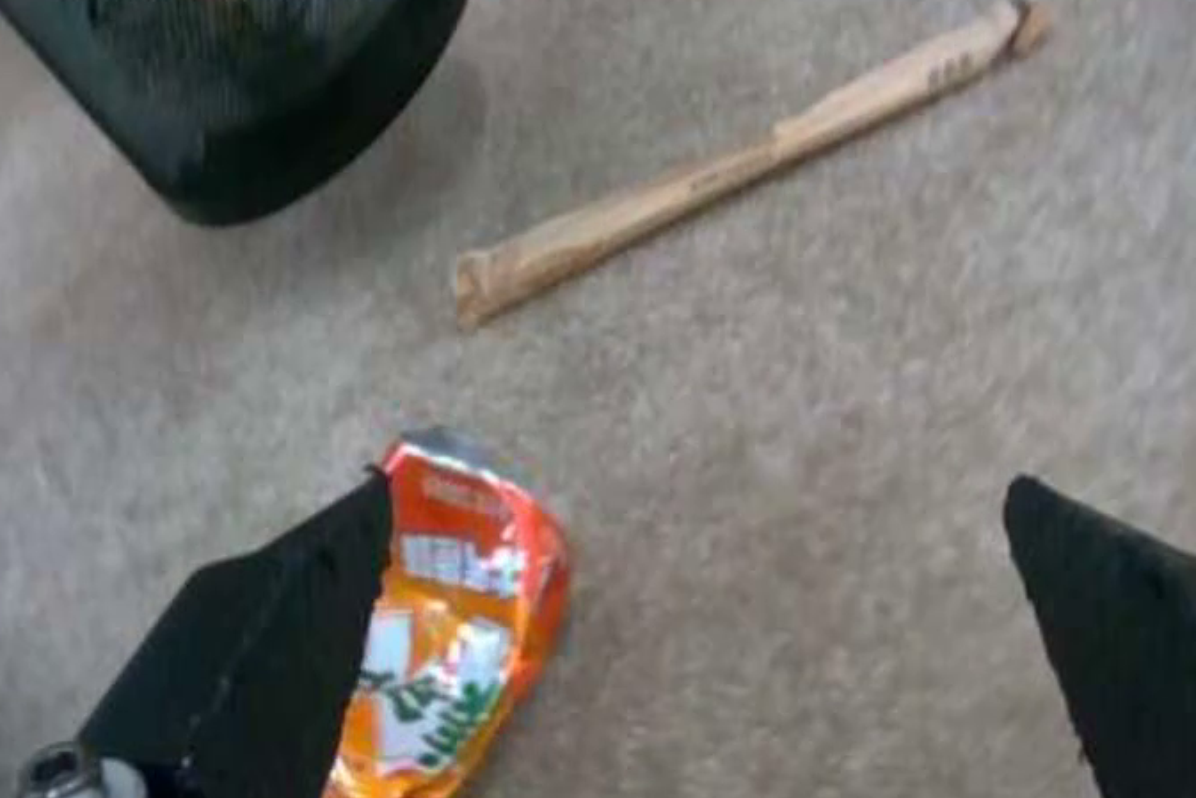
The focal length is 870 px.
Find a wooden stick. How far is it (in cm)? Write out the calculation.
Pixel: (743, 162)
Endpoints: (456, 297), (1042, 20)
Size in pixels = √((1042 − 456)² + (297 − 20)²) = 648 px
Real size ≈ 26.9 cm
Depth = focal length × real size / size in pixels = 870 × 26.9 / 648 = 36.1 cm
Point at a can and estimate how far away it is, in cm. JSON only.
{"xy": [446, 669], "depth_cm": 24.7}
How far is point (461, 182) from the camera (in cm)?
44.5
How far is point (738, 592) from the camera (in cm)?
27.3
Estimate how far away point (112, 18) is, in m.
0.345
